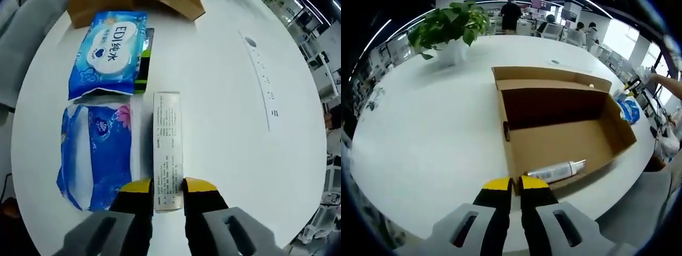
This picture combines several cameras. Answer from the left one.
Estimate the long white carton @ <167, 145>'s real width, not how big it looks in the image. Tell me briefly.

I'd say 27mm.

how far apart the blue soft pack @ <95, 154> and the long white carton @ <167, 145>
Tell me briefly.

70mm or so.

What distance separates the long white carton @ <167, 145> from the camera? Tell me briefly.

Close to 122mm.

